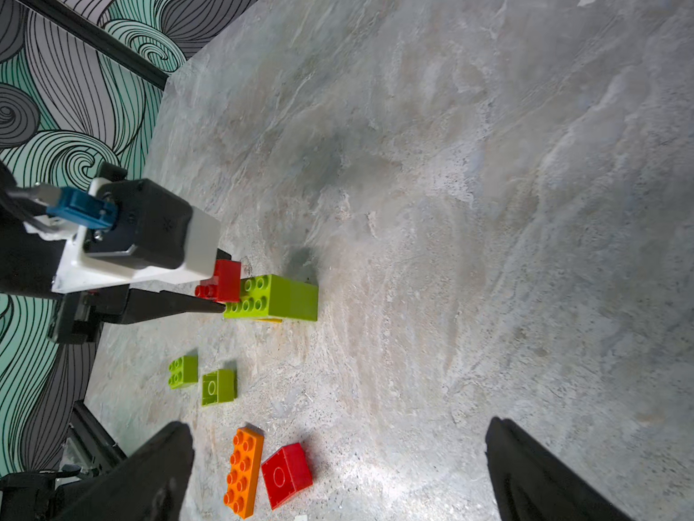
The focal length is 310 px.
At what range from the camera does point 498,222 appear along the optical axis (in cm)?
20.3

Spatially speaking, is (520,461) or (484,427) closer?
(520,461)

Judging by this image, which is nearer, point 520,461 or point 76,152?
point 520,461

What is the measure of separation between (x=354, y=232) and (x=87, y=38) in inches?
31.26

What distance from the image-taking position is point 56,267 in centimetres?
17.7

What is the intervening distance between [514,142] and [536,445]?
18.1 cm

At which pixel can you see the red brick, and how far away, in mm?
[226, 280], 248 mm

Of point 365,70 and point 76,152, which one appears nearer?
point 365,70

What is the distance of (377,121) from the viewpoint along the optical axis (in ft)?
0.92

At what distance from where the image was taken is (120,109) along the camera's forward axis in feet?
2.28

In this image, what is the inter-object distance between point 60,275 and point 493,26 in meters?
0.33

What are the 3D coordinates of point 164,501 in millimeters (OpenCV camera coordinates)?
(-51, 63, 83)

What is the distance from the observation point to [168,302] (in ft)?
0.75

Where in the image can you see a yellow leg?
[268,320]

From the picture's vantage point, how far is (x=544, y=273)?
184 mm

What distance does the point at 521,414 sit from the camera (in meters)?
0.18

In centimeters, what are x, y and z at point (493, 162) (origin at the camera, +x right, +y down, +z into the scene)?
(9.9, -6.2, 21.2)

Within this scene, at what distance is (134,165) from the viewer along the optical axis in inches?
28.35

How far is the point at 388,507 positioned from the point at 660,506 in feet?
0.46
